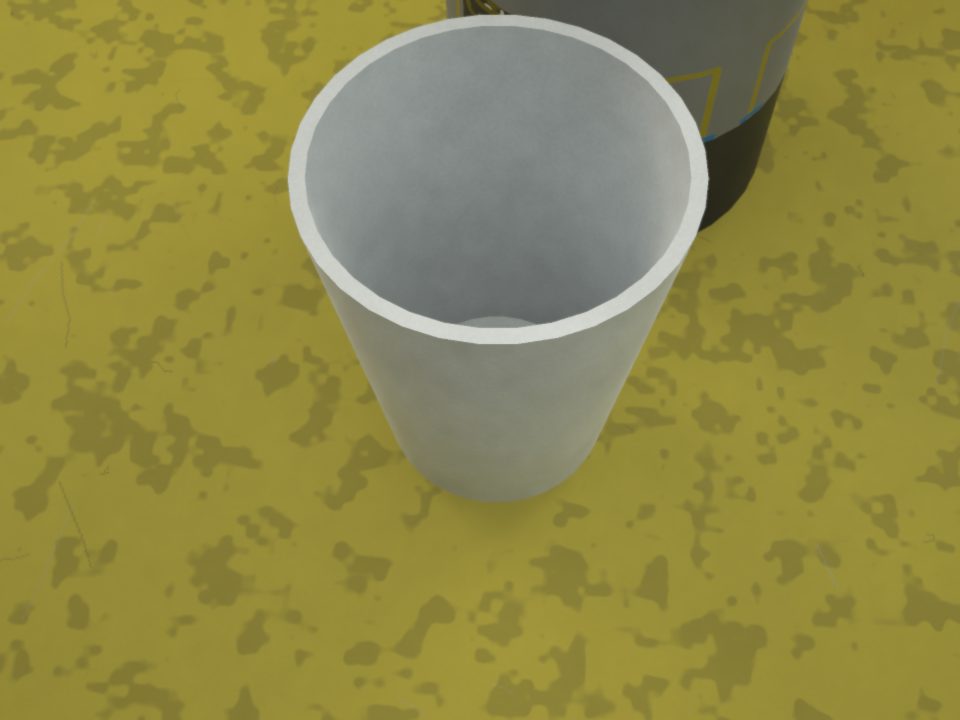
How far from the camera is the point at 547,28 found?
0.223 metres

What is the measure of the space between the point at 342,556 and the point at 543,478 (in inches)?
1.97

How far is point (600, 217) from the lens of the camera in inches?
9.86

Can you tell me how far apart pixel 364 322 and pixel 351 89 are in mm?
49

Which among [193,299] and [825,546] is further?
[193,299]

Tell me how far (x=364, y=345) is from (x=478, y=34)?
6.5cm

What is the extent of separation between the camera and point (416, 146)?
0.242 metres

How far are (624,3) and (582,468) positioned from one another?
4.24 inches

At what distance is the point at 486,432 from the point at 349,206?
0.175 feet

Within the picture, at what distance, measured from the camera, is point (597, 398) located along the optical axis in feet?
0.752

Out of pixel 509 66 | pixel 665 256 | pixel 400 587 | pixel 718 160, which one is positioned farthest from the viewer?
pixel 718 160

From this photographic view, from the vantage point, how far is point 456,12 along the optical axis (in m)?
0.272

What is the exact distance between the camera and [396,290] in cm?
26.6

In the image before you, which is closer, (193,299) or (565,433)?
(565,433)

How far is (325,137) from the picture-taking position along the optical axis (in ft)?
0.709

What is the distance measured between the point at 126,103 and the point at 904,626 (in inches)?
9.92

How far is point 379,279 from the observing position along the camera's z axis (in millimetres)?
256

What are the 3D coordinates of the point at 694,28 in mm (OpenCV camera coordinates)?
(45, -69, 241)

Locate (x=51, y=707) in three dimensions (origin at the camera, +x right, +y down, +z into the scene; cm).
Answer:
(-9.3, 7.5, 25.0)

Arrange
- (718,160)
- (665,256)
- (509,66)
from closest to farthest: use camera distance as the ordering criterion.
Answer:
(665,256) < (509,66) < (718,160)

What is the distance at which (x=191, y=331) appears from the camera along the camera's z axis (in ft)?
0.977

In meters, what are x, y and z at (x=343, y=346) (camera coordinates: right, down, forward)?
(-0.035, -0.003, 0.295)
